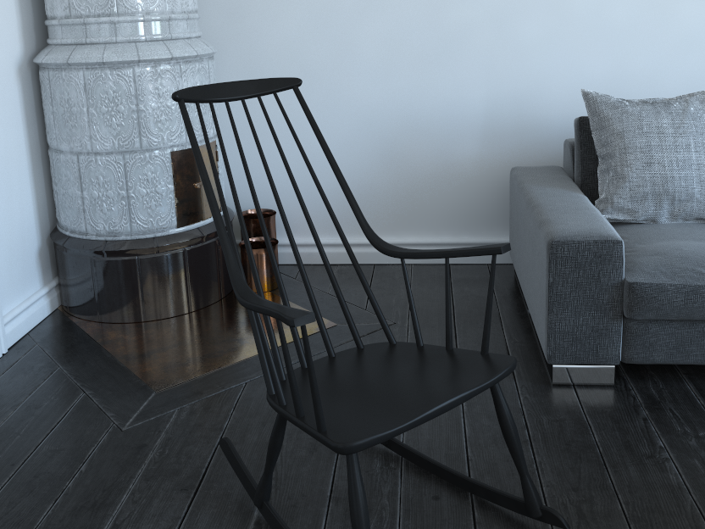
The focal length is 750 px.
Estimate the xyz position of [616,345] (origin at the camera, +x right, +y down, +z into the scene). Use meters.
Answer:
(0.80, 0.24, 2.34)

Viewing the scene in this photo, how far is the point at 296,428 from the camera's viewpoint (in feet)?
7.35

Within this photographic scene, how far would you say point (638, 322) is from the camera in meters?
2.31

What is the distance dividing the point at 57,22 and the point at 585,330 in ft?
7.12

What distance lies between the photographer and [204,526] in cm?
186

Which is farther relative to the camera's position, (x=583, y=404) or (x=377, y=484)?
(x=583, y=404)

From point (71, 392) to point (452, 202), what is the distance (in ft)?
5.90

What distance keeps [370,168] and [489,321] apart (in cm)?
175

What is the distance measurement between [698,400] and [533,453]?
590mm

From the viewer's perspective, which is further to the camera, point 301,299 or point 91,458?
point 301,299

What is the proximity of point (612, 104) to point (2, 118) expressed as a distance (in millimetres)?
2256

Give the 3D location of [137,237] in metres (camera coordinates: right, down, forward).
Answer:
(-0.83, -0.10, 2.89)

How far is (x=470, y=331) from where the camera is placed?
2809 millimetres

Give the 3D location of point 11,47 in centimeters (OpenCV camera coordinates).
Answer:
(-131, -82, 274)

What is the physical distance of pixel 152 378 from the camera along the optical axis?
8.35 feet

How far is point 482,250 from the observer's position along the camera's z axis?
5.67ft

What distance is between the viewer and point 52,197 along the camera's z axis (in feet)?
10.2

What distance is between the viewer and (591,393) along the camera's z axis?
7.76 feet

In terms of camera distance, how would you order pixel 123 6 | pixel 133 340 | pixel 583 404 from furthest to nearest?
pixel 133 340 > pixel 123 6 > pixel 583 404

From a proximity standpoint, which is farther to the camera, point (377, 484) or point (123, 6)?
point (123, 6)

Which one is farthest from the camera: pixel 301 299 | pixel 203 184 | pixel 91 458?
pixel 301 299

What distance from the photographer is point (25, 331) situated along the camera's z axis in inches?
115

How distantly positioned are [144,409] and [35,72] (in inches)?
58.2
